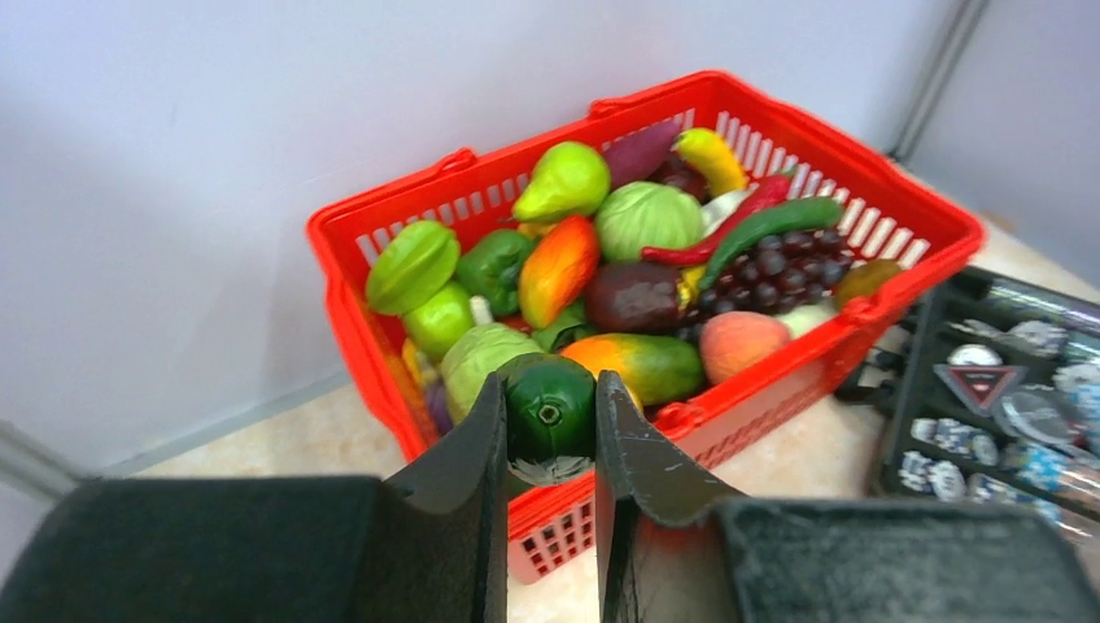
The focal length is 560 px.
The red basket @ (899, 223) and the green cabbage @ (651, 214) are 20.4 centimetres apart.
At its longest, the green cabbage @ (651, 214) measures roughly 9.4 centimetres.
